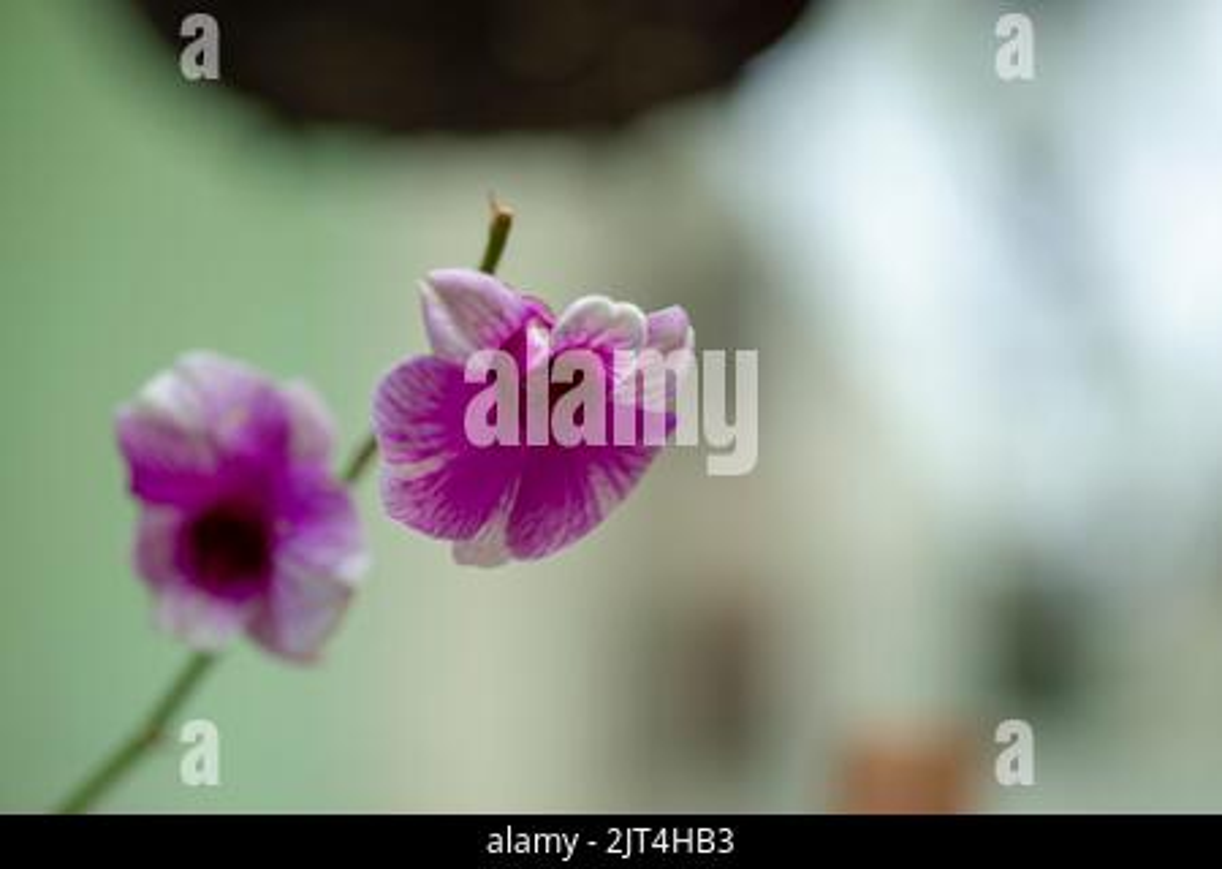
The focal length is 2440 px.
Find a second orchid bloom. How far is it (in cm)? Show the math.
Pixel: (522, 471)
Endpoints: (419, 530), (615, 302)
Size in the image = √((615 - 419)² + (530 - 302)²) = 301 px
Physical size ≈ 5.1 cm
Depth = focal length · physical size / size in the image = 2440 · 5.1 / 301 = 41.3 cm
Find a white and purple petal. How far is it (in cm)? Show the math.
Pixel: (438, 452)
Endpoints: (405, 362), (465, 539)
Size in the image = √((465 - 405)² + (539 - 362)²) = 187 px
Physical size ≈ 3.2 cm
Depth = focal length · physical size / size in the image = 2440 · 3.2 / 187 = 41.8 cm
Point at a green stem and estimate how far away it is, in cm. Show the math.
Pixel: (207, 661)
Endpoints: (77, 813), (511, 215)
Size in the image = √((511 - 77)² + (813 - 215)²) = 739 px
Physical size ≈ 13.5 cm
Depth = focal length · physical size / size in the image = 2440 · 13.5 / 739 = 44.6 cm
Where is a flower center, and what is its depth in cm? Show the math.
Pixel: (229, 549)
Endpoints: (221, 506), (240, 593)
Size in the image = √((240 - 221)² + (593 - 506)²) = 89 px
Physical size ≈ 1.7 cm
Depth = focal length · physical size / size in the image = 2440 · 1.7 / 89 = 46.6 cm
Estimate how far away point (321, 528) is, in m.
0.459
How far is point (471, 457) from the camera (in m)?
0.422
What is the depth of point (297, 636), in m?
0.450
